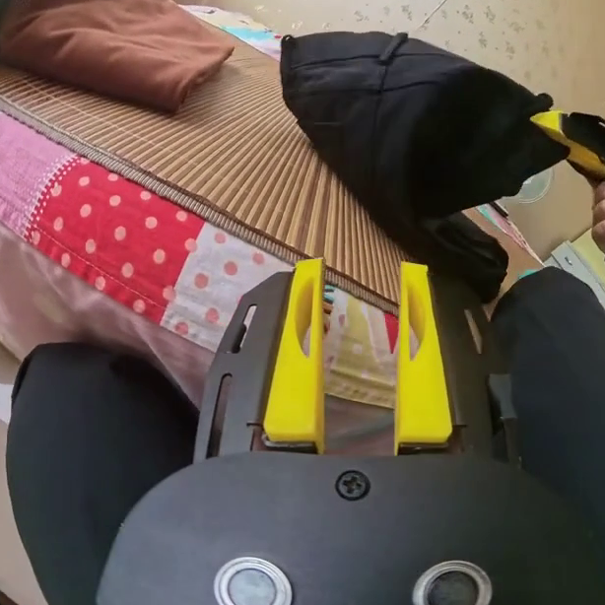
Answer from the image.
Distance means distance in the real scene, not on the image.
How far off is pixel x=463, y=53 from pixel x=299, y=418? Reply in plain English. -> Somewhere around 1823 millimetres.
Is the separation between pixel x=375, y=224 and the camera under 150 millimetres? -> No
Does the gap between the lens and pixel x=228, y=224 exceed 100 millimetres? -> Yes
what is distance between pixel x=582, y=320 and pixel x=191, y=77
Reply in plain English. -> About 506 millimetres apart.
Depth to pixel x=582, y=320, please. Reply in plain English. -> 198 millimetres from the camera.
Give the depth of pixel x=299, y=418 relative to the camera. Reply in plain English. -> 69 millimetres or so.
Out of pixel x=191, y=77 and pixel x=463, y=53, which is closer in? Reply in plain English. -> Closer: pixel x=191, y=77
